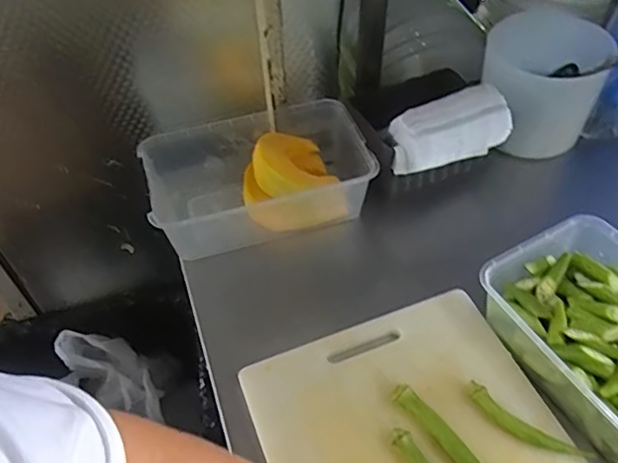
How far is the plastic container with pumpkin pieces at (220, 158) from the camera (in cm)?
66.2
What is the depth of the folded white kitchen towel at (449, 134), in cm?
64.3
